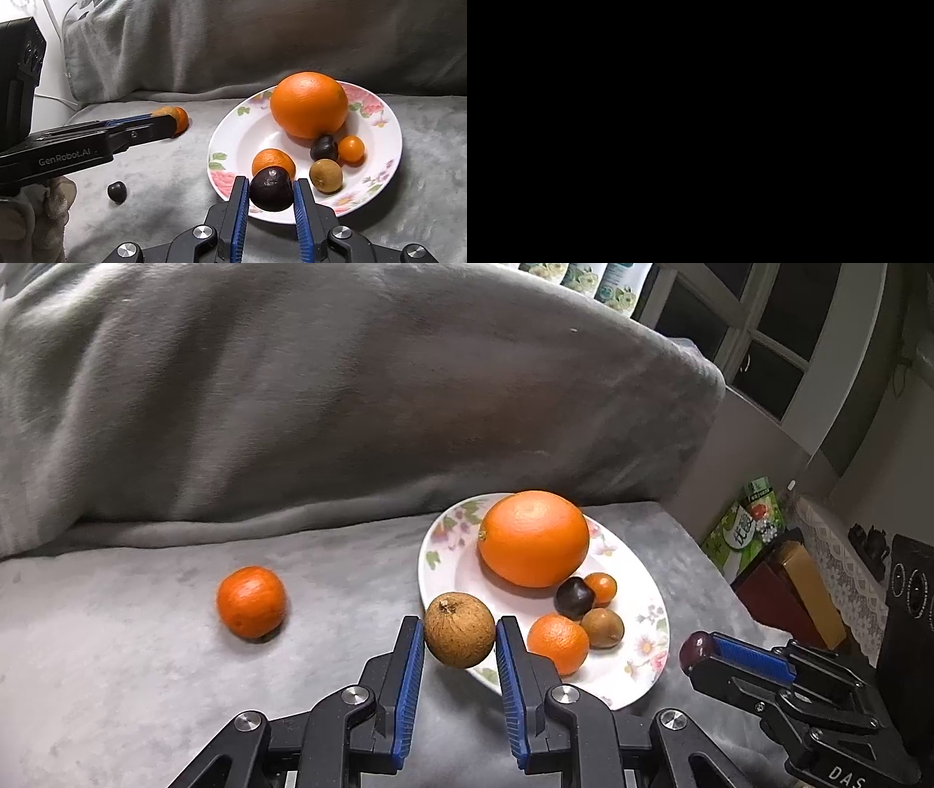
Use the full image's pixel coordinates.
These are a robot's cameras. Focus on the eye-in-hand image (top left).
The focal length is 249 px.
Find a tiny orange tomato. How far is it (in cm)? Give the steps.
Pixel: (350, 148)
Opposite edges: (351, 135), (351, 165)
Apparent span = 165 − 135 = 30 px
True span ≈ 2.6 cm
Depth = focal length × true span / apparent span = 249 × 2.6 / 30 = 21.6 cm
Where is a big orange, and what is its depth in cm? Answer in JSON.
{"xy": [309, 104], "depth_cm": 21.3}
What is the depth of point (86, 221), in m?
0.225
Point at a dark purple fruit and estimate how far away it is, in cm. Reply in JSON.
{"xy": [271, 189], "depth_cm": 11.4}
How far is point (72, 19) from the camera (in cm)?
43.0
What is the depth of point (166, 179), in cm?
25.6
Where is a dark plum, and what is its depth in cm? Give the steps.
Pixel: (323, 148)
Opposite edges: (311, 148), (337, 148)
Apparent span = 337 − 311 = 26 px
True span ≈ 2.3 cm
Depth = focal length × true span / apparent span = 249 × 2.3 / 26 = 22.0 cm
